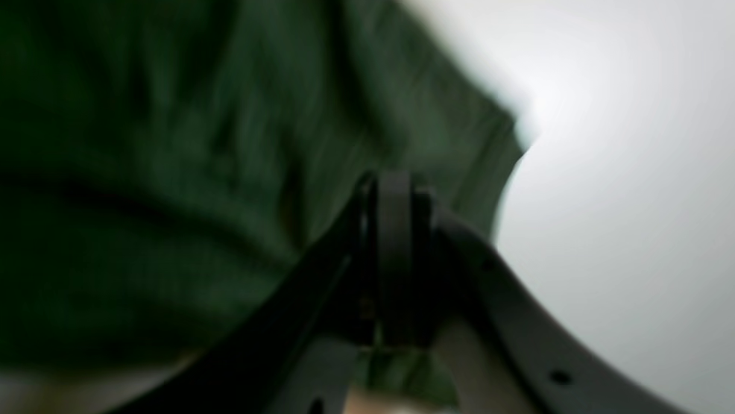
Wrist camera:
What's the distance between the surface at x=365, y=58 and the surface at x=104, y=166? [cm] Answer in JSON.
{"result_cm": 14.0}
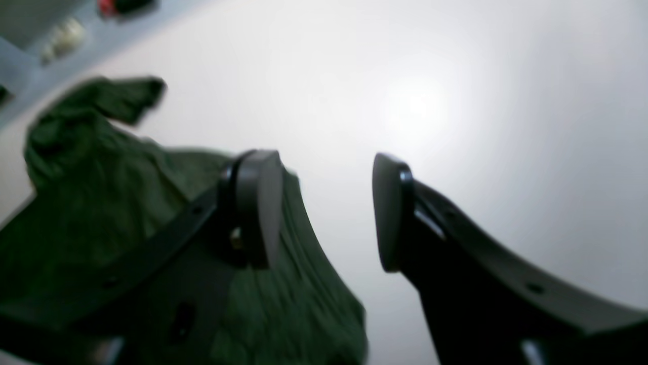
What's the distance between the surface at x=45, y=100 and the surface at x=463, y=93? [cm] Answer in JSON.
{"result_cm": 59.9}
